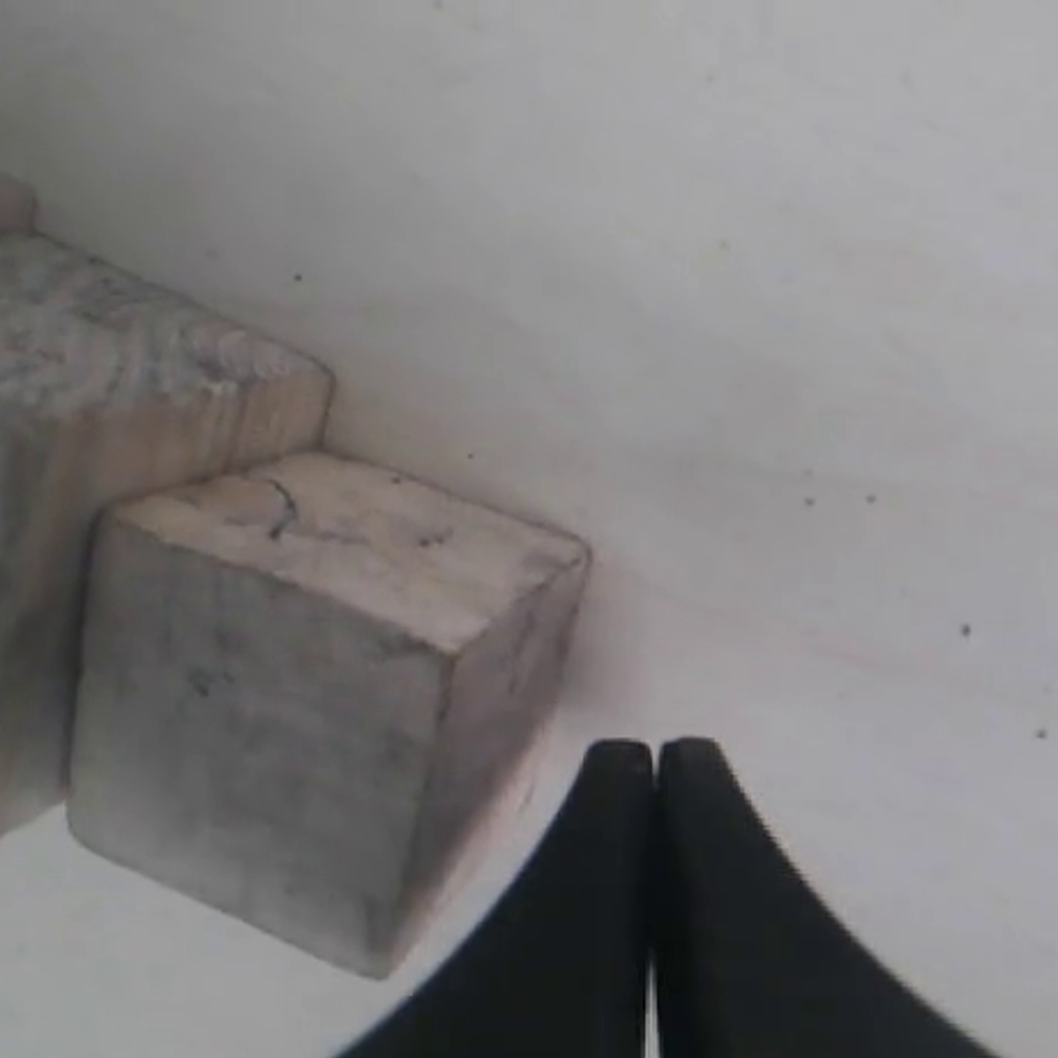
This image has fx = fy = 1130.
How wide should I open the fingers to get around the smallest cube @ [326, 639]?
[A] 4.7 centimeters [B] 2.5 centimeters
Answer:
A
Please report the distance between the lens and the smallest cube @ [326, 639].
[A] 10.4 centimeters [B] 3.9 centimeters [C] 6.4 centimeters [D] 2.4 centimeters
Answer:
A
